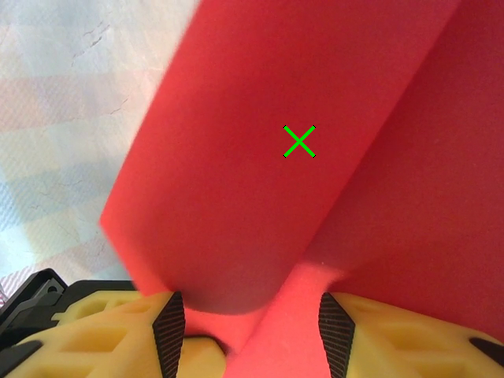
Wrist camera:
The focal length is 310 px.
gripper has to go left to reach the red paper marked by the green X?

No.

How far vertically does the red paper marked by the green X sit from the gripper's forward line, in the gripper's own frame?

Up 2.0 inches.

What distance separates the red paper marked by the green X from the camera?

2.8 inches.

